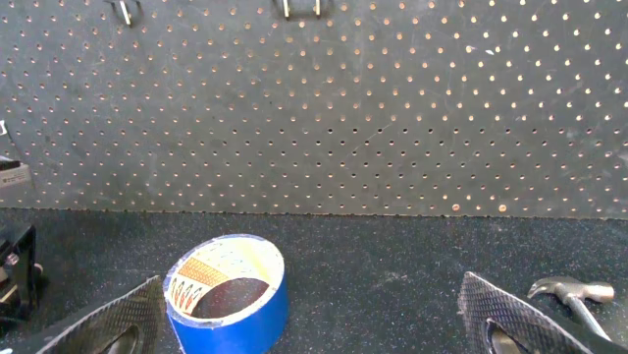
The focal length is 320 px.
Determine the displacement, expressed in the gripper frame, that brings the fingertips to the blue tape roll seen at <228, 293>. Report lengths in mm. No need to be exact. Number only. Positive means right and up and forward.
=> [-79, -153, 132]
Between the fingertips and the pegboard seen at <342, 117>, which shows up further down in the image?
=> the fingertips
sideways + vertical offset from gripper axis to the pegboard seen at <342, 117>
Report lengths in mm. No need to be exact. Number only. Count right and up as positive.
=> [27, -27]
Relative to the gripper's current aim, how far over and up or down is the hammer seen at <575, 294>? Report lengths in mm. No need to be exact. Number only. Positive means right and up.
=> [212, -132]
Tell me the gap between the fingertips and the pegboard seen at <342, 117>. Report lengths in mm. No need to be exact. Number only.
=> 254
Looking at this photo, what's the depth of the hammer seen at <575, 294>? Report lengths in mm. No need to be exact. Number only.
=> 260
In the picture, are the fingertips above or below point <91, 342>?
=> above
